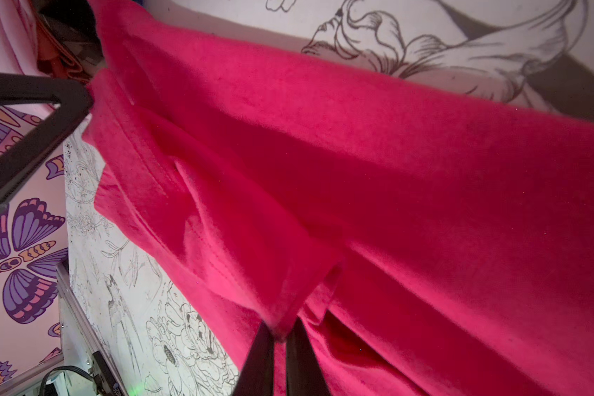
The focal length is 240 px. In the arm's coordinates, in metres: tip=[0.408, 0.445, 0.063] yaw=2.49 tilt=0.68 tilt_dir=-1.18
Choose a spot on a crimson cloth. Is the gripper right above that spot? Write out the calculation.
Crimson cloth: at (400, 212)
Where the gripper would land: (307, 306)
Offset right in the picture: about 0.034 m
Offset up in the picture: about 0.045 m
Picture right, in the arm's axes = (cos(yaw), sin(yaw)) = (cos(2.49), sin(2.49)) = (-0.795, 0.606)
Picture up, in the arm's axes = (-sin(yaw), cos(yaw)) = (-0.606, -0.795)
Move = offset right * picture right + offset up * picture up = 0.034 * (-0.795, 0.606) + 0.045 * (-0.606, -0.795) = (-0.054, -0.015) m
Target = tip + move = (0.408, 0.445) + (-0.054, -0.015) = (0.354, 0.430) m
Length of the move = sqrt((-0.054)^2 + (-0.015)^2) = 0.056 m
Lined up (within 0.02 m)? 0.056 >= 0.02, so no
